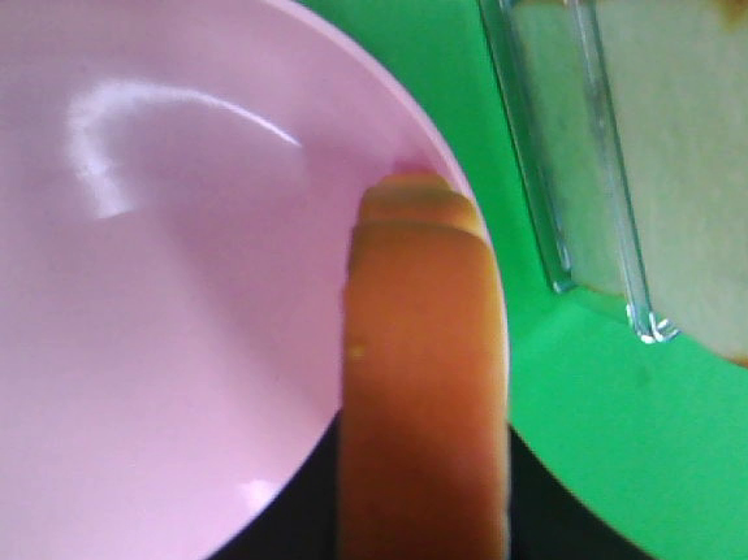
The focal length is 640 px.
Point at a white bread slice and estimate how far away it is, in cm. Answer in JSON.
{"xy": [423, 454], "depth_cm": 7.3}
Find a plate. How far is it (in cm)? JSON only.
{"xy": [195, 146], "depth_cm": 16.0}
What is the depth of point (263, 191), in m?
0.169
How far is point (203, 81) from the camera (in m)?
0.154
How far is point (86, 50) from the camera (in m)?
0.138
